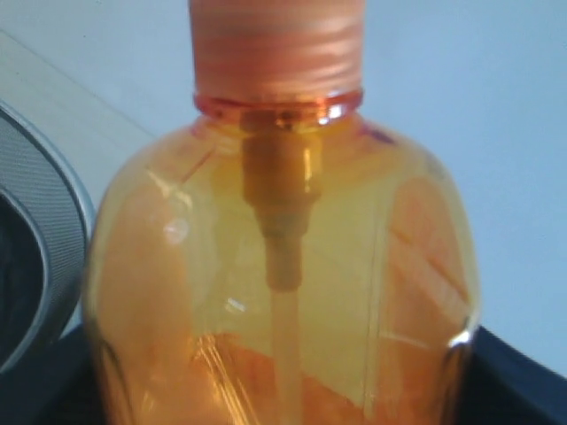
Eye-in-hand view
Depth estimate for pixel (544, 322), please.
It's about 34.2 centimeters away.
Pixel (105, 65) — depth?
Depth: 30.9 centimeters.
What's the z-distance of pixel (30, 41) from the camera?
Estimated at 31.4 centimeters.
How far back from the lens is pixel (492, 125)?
It's about 31.5 centimeters away.
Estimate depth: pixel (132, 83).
Roughly 31.0 centimeters.
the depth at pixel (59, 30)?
30.9 centimeters, roughly.
